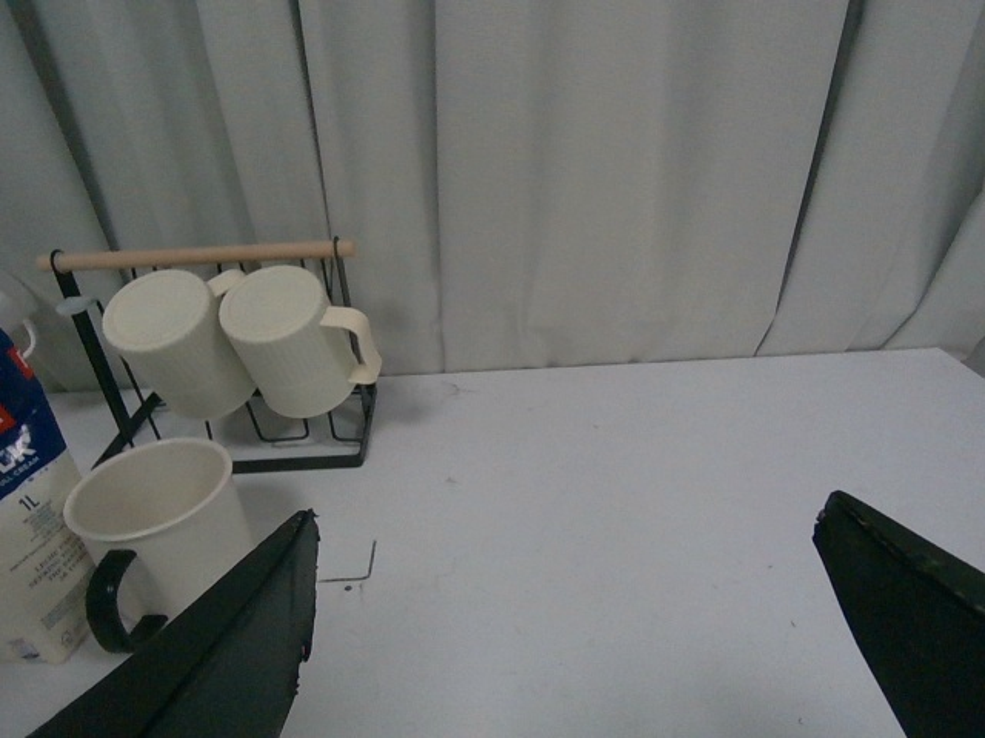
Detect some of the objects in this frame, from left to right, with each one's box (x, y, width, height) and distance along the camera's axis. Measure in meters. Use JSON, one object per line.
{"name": "milk carton", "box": [0, 331, 92, 332], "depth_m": 0.348}
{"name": "gray curtain", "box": [0, 0, 985, 389], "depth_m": 0.524}
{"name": "black dish rack", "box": [38, 238, 339, 236], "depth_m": 0.544}
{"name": "white mug", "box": [63, 438, 192, 212], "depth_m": 0.417}
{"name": "white mug", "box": [103, 269, 152, 151], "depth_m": 0.417}
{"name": "white mug", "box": [219, 264, 163, 154], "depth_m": 0.436}

